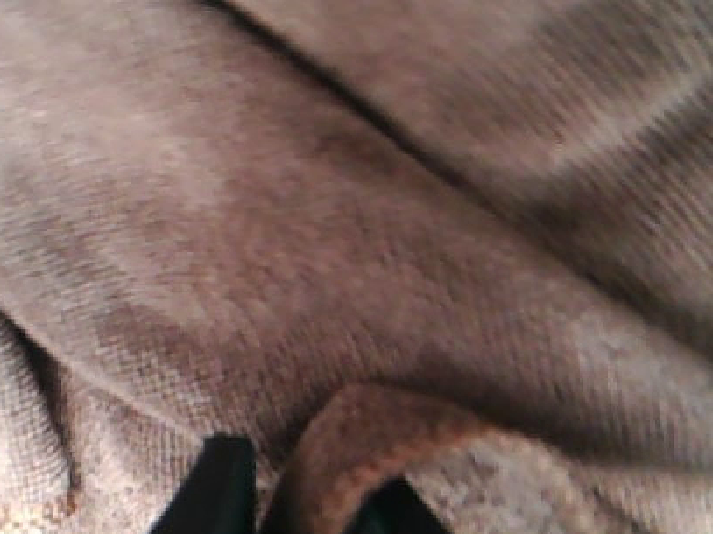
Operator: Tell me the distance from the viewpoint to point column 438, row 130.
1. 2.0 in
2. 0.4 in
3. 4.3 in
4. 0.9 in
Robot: 3.
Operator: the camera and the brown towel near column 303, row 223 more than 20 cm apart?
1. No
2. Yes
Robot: 1.
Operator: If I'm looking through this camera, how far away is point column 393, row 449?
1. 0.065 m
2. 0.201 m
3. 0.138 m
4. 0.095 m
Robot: 4.
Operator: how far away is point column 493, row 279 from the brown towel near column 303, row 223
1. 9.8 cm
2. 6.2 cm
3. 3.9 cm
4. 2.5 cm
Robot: 4.
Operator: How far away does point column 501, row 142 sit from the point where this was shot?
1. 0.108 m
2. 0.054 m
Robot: 1.
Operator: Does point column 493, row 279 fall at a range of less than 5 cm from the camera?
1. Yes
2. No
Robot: 2.
